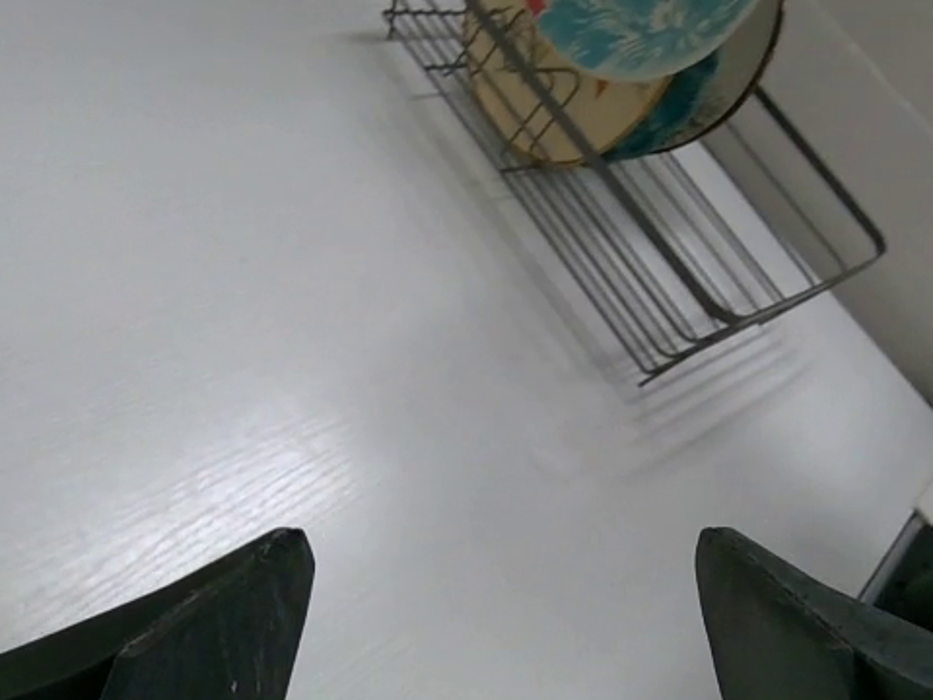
How far is the fingertip position from the plate at pixel (622, 30)?
[A] 0.219 m [B] 0.441 m
Answer: [B] 0.441 m
